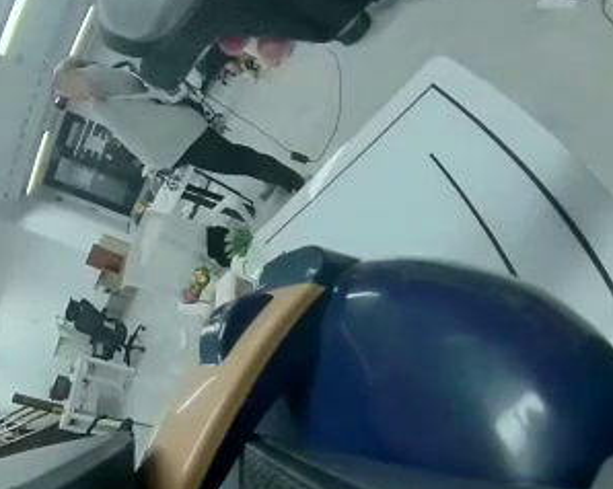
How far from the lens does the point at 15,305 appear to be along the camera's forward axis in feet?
11.138

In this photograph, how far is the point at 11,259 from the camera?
326.4 centimetres

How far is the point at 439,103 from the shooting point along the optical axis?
1.576ft

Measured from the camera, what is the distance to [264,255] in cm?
64.2

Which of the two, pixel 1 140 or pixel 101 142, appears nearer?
pixel 1 140

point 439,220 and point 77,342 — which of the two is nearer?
point 439,220

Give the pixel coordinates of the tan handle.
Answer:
(210, 411)

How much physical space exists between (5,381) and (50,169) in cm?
401.3

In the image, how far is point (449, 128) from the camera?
0.453m

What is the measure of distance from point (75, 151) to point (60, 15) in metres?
2.189

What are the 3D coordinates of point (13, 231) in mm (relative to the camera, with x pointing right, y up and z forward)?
(-4203, 358, 3226)

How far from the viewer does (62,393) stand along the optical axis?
2397 mm

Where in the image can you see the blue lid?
[461,372]

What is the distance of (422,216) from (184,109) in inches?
61.08

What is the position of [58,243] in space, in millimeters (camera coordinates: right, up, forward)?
(-3623, 124, 3642)

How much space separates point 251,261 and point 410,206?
32.8 centimetres

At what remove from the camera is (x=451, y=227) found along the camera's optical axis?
40.8 centimetres

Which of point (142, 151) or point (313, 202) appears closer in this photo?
point (313, 202)

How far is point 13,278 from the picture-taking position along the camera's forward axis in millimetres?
3319
